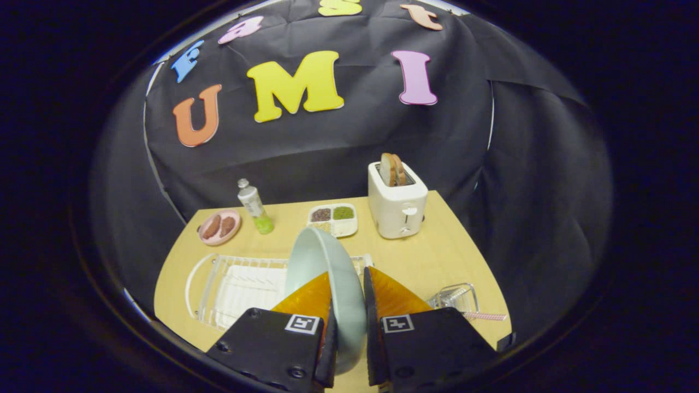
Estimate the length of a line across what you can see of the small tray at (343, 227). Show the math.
True size ≈ 16.1 cm
Edge pixels: (306, 223), (356, 218)
Apparent size = √((356 - 306)² + (223 - 218)²) = 50 px
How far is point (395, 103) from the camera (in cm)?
55.4
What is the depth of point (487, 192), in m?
0.713
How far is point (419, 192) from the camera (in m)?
0.406
